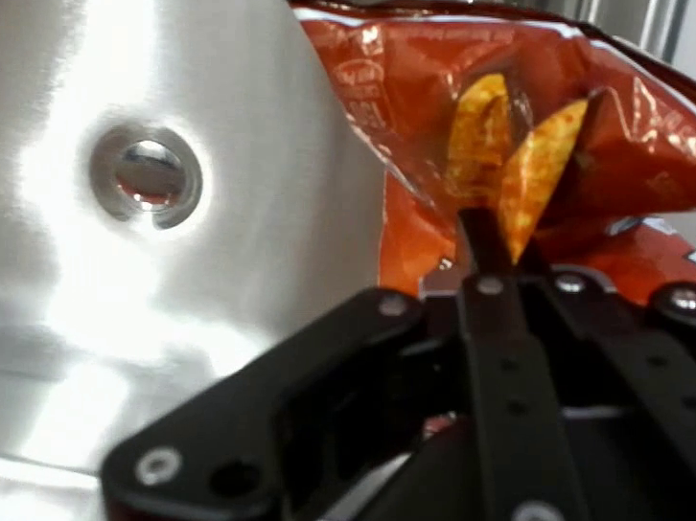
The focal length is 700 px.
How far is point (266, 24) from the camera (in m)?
0.32
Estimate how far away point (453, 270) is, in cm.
15.1
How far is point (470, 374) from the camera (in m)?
0.10
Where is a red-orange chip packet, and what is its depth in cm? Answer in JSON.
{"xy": [522, 118], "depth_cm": 15.3}
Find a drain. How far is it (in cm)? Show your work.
Position in the image: (142, 164)
Edges: (91, 165), (199, 184)
Apparent span = √((199 - 91)² + (184 - 165)²) = 110 px
Actual span ≈ 5.6 cm
Depth = focal length × actual span / apparent span = 700 × 5.6 / 110 = 35.6 cm
